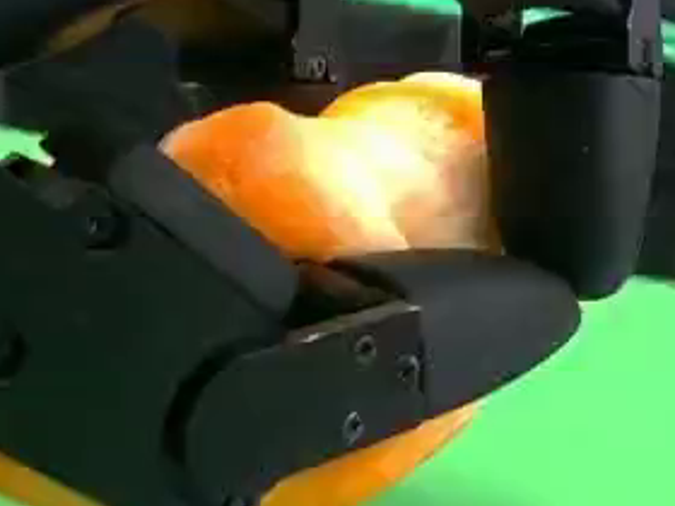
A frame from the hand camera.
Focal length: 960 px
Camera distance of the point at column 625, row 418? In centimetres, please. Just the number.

30.2

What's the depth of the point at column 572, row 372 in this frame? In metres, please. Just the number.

0.334

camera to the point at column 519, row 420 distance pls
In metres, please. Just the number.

0.295

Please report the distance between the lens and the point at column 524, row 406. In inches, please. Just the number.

12.0

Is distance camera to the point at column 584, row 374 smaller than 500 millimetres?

yes

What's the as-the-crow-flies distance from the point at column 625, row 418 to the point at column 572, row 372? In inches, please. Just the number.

1.4

